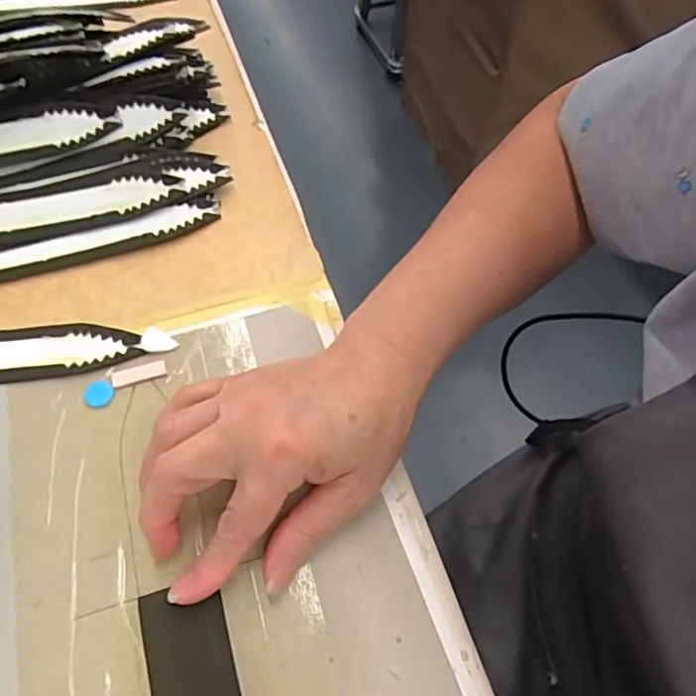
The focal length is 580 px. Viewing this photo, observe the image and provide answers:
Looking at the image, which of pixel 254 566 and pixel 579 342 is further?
pixel 579 342

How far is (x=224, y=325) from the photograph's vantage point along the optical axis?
0.351 meters

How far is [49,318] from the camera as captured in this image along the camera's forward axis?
1.135 ft

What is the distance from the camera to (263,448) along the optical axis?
9.81 inches

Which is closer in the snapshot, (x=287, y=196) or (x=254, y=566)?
(x=254, y=566)

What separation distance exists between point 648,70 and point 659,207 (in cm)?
7.0

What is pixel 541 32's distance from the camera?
1.112m

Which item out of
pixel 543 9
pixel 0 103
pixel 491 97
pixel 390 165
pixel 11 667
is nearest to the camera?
pixel 11 667

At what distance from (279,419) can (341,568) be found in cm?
8.1

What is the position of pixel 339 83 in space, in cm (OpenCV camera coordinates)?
(-2.8, -88.9, 194.5)

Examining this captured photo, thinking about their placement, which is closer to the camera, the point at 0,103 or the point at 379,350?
the point at 379,350

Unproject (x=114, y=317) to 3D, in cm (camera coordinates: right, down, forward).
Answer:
(-14.2, -1.8, 35.1)

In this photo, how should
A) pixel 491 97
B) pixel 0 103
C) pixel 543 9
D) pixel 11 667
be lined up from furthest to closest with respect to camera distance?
1. pixel 491 97
2. pixel 543 9
3. pixel 0 103
4. pixel 11 667

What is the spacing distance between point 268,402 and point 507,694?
30.4 centimetres

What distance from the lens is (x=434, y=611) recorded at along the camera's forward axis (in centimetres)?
26.9

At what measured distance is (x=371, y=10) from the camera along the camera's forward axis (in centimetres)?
196.6

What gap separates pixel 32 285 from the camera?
35.9cm

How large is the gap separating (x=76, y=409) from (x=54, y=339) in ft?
0.160

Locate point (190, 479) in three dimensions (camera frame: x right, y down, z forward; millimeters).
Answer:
(-70, 58, 256)

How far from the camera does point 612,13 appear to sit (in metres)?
1.133

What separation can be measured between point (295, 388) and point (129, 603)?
12.6 centimetres

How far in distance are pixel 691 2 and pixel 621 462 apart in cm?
129.5

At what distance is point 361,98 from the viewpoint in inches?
76.19
